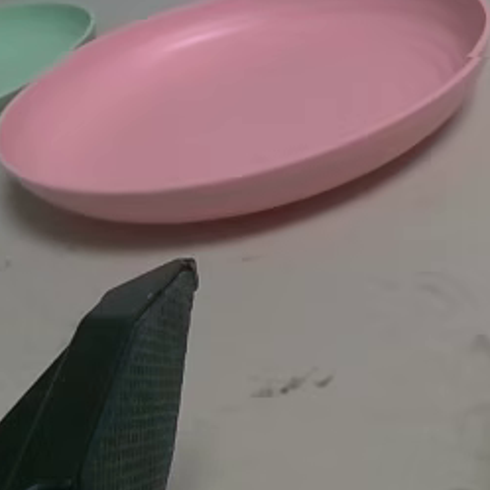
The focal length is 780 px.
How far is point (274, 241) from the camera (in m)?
0.246
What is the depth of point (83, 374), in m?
0.095
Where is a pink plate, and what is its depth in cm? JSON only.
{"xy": [246, 101], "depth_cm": 32.1}
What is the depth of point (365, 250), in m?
0.234
